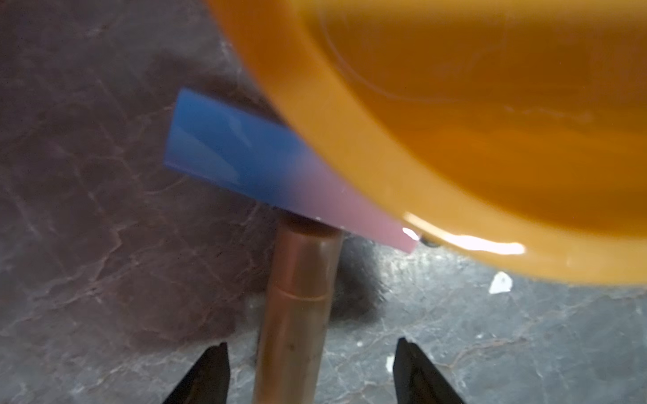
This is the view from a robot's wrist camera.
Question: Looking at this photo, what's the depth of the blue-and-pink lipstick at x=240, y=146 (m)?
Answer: ~0.071 metres

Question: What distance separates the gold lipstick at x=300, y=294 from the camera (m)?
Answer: ~0.085 metres

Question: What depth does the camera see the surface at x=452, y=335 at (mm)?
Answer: ~117 millimetres

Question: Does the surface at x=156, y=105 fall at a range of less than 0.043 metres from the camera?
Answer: no

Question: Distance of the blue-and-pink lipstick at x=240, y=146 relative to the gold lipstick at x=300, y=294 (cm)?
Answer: ~4.2 centimetres

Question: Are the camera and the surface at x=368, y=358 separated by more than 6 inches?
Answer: no

